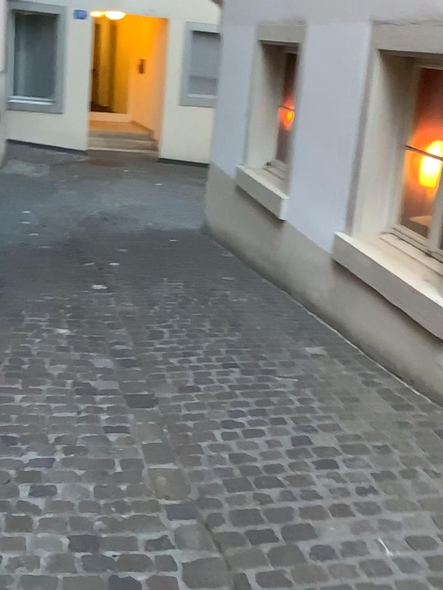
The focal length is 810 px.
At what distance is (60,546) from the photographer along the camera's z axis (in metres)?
2.28

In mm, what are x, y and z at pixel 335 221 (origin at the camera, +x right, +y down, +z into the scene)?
(676, -436, 4787)

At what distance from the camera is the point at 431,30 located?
3642mm

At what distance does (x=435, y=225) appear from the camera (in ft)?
13.7

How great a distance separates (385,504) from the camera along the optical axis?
2.63m

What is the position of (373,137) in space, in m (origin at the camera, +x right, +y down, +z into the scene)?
(0.83, -0.86, 4.38)

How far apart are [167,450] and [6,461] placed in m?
0.56

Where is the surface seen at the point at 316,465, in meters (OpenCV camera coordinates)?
(0.33, 0.60, 2.90)

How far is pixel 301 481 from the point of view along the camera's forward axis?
2782mm

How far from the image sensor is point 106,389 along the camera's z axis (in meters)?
3.55

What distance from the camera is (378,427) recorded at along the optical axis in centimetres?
327

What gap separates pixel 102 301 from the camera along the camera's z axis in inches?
196

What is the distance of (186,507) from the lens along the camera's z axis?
8.42 feet
